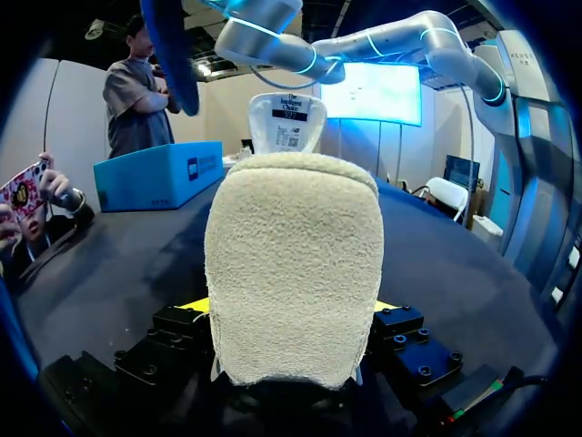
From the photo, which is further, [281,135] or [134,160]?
[134,160]

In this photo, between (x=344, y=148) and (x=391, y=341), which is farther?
(x=344, y=148)

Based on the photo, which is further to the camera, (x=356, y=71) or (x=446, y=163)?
(x=446, y=163)

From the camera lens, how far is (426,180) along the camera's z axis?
1.972 m

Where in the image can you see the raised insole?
[174, 55]

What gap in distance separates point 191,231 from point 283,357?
0.897 ft

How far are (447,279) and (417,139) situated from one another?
2.392m

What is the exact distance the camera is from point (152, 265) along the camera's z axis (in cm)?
18.7

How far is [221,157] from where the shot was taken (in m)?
0.652

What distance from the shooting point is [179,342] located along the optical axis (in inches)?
1.99

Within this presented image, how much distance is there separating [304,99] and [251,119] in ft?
0.171

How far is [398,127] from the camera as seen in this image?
177.0 cm

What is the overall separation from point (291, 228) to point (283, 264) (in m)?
0.010

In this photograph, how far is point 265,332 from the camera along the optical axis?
0.050 metres

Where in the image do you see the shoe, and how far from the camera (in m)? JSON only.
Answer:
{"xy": [291, 274], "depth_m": 0.051}

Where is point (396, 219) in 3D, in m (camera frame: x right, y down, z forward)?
(0.208, -0.006, 0.336)

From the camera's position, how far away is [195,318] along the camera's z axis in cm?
6.4

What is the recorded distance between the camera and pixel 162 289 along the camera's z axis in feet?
0.510

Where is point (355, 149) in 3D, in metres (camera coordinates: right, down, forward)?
(0.758, -0.844, 2.020)
